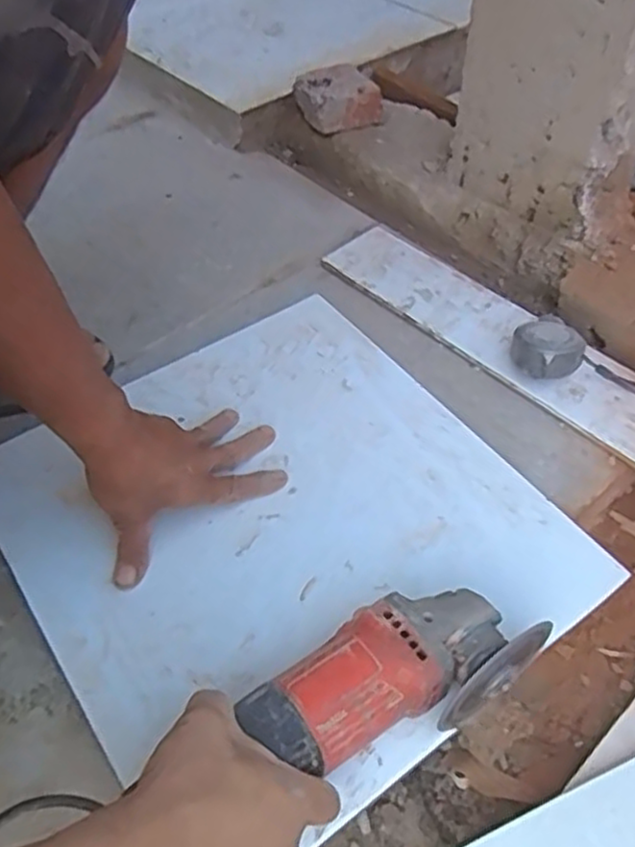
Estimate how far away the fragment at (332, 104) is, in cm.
90.3
